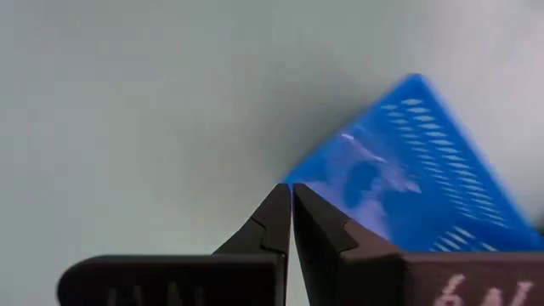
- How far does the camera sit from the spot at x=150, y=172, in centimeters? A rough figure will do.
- 22 centimeters
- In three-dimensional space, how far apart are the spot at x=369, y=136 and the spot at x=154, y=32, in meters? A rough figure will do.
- 0.19 meters
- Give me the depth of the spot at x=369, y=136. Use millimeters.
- 224 millimeters
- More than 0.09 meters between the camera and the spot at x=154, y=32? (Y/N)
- Y
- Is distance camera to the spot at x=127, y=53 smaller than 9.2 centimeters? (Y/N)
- N
